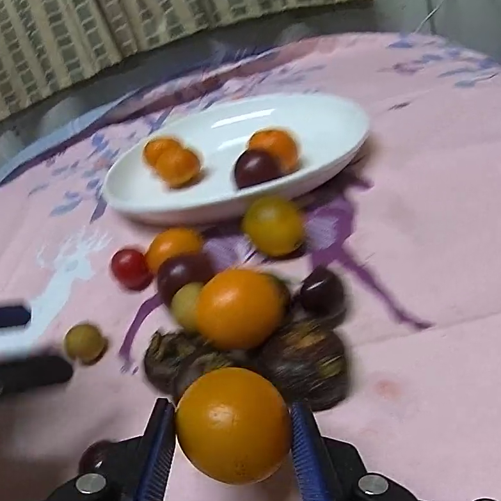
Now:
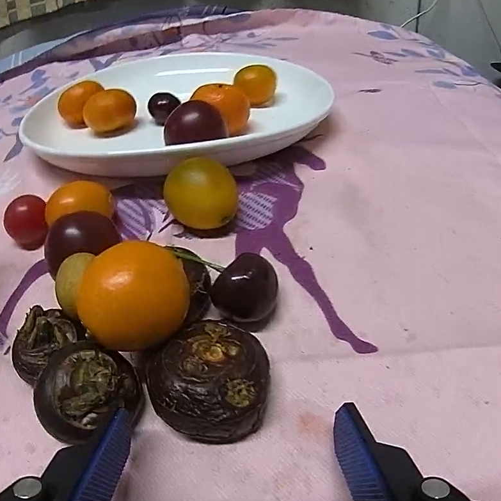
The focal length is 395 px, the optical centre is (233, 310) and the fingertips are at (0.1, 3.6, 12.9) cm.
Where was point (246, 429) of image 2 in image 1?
[336, 395]
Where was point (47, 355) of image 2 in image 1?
[174, 365]
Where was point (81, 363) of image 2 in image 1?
[205, 363]
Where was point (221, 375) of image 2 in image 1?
[314, 355]
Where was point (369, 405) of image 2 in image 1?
[431, 368]
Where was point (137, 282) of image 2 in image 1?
[243, 295]
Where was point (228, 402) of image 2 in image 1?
[321, 373]
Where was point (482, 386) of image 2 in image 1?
out of view
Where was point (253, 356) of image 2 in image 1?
[337, 339]
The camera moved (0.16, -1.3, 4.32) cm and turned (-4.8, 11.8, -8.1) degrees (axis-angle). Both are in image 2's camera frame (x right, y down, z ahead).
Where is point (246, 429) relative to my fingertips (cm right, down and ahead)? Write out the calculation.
Match in image 1: (336, 395)
Lens distortion: small
Without the rotation = (336, 395) rotated by (4.8, -11.8, 8.1) degrees = (242, 366)
Shift in y = 366 - 429 = -63 px
Pixels from centre = 366 - 310 = 56 px
Depth = (focal length * move down - pixels from centre * move ahead) / shift = (395 * (-1.3) - 56 * 4.32) / (-63) = (-513.5 - 241.92) / (-63) = -755.42 / (-63) = 12.0 cm
Right of the camera = (x - centre x) * depth / focal length = (246 - 233) * 12.0 / 395 = 0.4 cm
Down from the camera = (y - centre y) * depth / focal length = (429 - 310) * 12.0 / 395 = 3.6 cm
From the fingertips = (right, down, depth) - fingertips = (0.4, 3.6, 12.0) - (0.1, 3.6, 12.9) = (0.3, 0.0, -0.9) cm
If I closed now, would that point be between the fingertips? yes
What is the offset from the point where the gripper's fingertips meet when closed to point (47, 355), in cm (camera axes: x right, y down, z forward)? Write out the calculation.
Match in image 1: (174, 365)
Lens distortion: too large to triangulate
Depth by eye ≈ 13.7 cm
Right of the camera ≈ -7.0 cm
Down from the camera ≈ 1.7 cm
From the fingertips = (right, down, depth) - fingertips = (-7.0, 1.7, 13.7) - (0.1, 3.6, 12.9) = (-7.1, -1.9, 0.8) cm
If I closed now, would that point be between the fingertips? no
